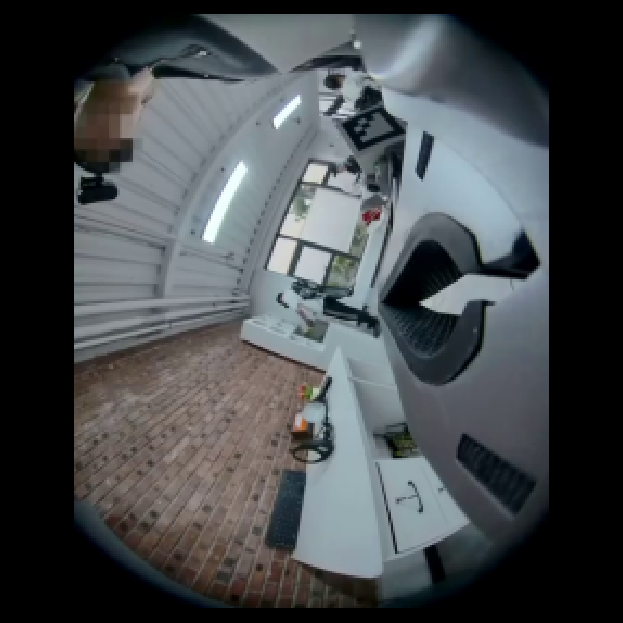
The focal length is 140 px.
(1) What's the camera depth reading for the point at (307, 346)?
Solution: 1.78 metres
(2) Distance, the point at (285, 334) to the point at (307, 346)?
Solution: 0.36 metres
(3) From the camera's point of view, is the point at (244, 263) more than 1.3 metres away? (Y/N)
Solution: Y
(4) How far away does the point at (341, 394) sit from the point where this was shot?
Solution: 0.65 metres
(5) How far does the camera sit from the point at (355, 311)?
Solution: 2.03 metres
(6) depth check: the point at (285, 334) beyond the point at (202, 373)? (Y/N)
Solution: Y
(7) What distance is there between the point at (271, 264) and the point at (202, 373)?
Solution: 2.72 metres
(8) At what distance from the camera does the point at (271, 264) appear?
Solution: 3.19 metres
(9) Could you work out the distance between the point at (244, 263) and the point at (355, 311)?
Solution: 2.57 metres
